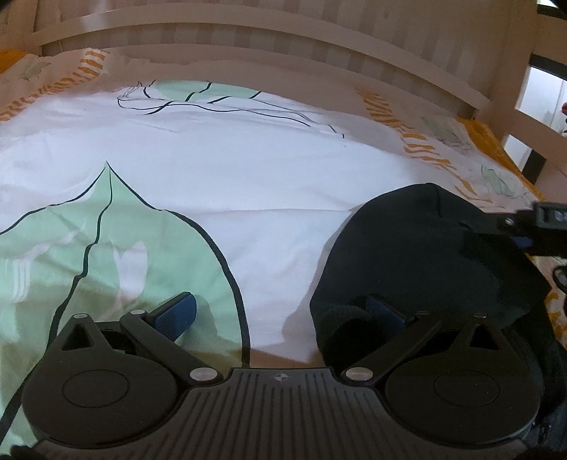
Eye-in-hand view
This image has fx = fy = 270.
Query: The spot at pixel (68, 222) vs the spot at pixel (278, 430): is the first one farther from the camera?
[a] Yes [b] No
Result: [a]
Query: Between the spot at pixel (188, 154) and the spot at pixel (278, 36), which is at greater depth?
[a] the spot at pixel (278, 36) [b] the spot at pixel (188, 154)
Result: [a]
Query: For the spot at pixel (343, 193) and the spot at pixel (276, 452), which is farther from the camera?
[a] the spot at pixel (276, 452) [b] the spot at pixel (343, 193)
Result: [b]
Query: How far is the spot at pixel (154, 306) from me, looking through this camera?
[a] 110 mm [b] 72 mm
Result: [a]
